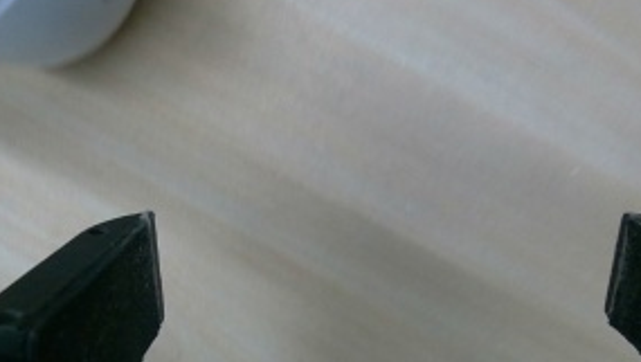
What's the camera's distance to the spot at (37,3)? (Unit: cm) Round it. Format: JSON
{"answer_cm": 14}
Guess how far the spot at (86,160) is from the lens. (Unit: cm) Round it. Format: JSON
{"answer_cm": 18}
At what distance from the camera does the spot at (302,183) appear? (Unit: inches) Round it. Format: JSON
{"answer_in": 7}
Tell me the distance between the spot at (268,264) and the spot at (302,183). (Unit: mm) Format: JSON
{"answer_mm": 31}
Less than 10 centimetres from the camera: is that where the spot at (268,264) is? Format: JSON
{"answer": false}
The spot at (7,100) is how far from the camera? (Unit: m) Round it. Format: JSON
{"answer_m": 0.18}
